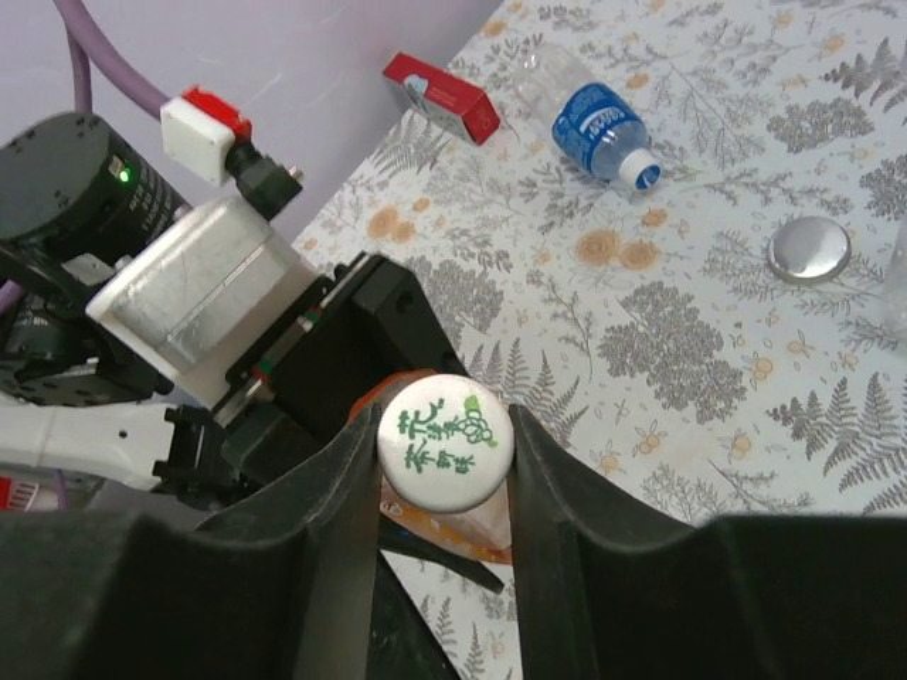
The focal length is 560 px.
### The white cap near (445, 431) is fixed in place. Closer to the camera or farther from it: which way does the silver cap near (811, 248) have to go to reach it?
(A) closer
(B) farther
(A)

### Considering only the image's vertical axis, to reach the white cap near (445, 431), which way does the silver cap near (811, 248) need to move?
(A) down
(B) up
(A)

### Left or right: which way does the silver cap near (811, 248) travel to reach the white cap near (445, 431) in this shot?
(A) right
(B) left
(B)

